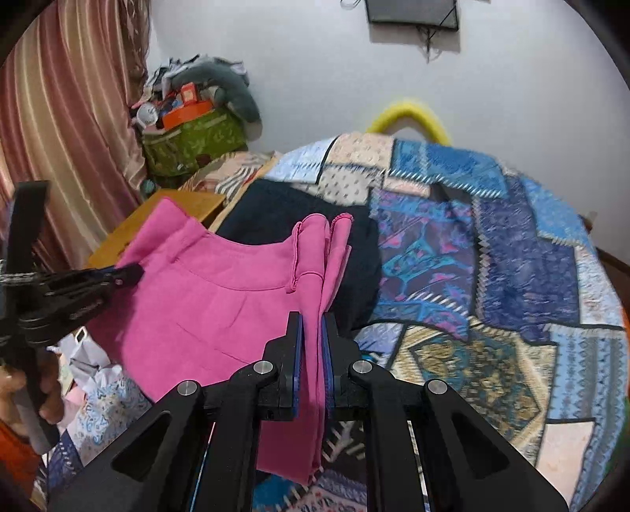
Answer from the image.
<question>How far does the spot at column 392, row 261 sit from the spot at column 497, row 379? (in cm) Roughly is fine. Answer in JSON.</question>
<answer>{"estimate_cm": 23}</answer>
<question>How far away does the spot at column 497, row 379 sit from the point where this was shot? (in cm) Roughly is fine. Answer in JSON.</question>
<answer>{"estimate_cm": 17}</answer>
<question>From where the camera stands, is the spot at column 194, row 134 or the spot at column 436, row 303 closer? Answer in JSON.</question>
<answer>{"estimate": "spot at column 436, row 303"}</answer>
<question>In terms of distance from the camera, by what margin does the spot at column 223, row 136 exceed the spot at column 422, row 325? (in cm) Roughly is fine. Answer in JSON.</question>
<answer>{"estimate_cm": 103}</answer>
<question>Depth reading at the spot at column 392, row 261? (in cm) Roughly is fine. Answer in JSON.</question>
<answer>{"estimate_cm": 35}</answer>
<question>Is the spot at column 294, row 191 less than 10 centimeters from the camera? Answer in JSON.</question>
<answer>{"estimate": false}</answer>
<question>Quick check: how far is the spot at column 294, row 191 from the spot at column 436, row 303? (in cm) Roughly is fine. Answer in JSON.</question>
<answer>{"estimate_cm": 22}</answer>
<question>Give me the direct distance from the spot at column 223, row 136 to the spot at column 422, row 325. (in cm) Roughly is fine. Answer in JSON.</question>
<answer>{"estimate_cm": 144}</answer>
